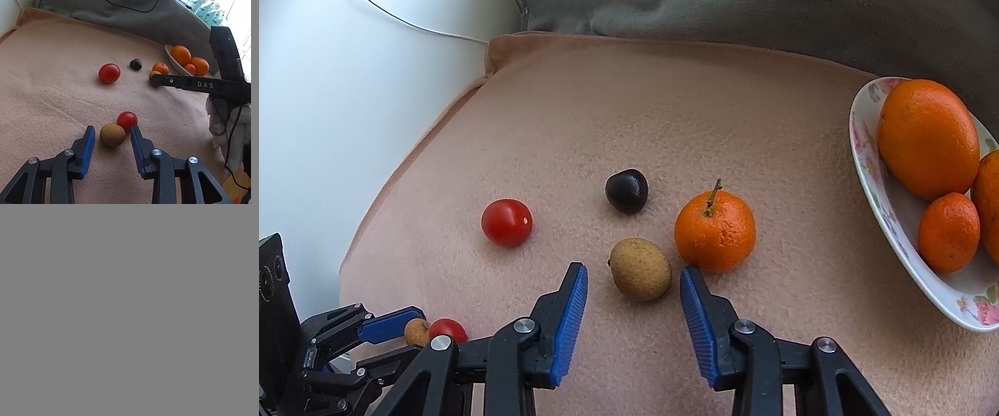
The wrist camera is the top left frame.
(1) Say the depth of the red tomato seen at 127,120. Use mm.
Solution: 132 millimeters
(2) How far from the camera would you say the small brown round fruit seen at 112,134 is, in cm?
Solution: 11.1 centimeters
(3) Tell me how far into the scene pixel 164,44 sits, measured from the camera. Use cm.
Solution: 38.9 centimeters
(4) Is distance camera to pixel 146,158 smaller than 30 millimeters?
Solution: no
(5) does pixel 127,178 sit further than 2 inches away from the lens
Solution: yes
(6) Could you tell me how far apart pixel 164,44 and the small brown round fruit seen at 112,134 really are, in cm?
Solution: 39.3 centimeters
